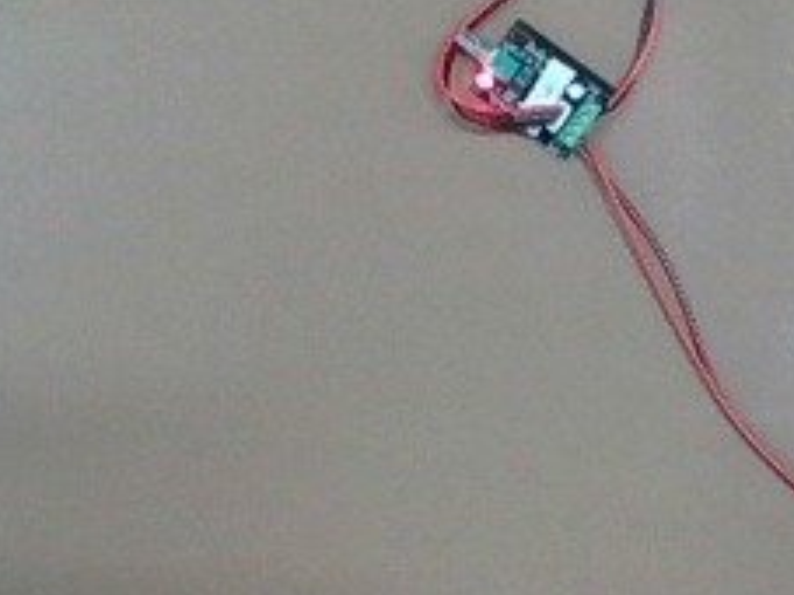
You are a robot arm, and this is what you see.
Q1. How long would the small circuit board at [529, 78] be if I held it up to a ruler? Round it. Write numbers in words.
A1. Five centimetres

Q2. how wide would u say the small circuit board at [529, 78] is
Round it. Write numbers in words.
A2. Three centimetres

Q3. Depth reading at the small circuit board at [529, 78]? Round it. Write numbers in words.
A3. Fifty-four centimetres

